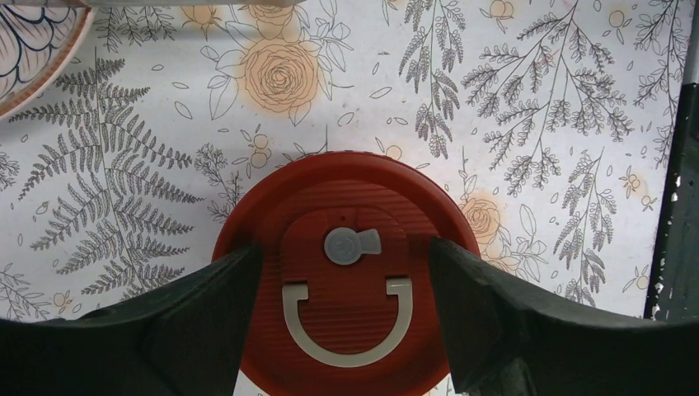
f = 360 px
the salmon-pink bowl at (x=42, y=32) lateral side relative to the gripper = left
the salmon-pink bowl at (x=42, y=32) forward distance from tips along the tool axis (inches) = 3.9
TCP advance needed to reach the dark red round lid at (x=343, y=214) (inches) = 0.4
